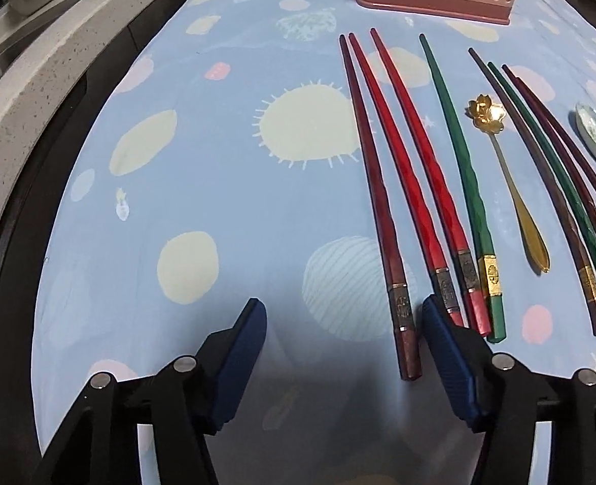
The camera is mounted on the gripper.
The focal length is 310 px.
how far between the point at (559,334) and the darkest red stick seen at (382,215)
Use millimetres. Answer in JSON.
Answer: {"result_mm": 109}
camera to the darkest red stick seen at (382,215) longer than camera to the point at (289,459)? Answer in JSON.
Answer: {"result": true}
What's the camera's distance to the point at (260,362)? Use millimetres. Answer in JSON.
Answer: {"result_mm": 119}
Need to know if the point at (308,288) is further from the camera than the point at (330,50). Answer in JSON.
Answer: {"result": false}
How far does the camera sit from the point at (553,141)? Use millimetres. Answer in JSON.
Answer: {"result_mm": 151}
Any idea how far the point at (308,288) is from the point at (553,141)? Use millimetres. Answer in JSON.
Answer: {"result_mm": 190}
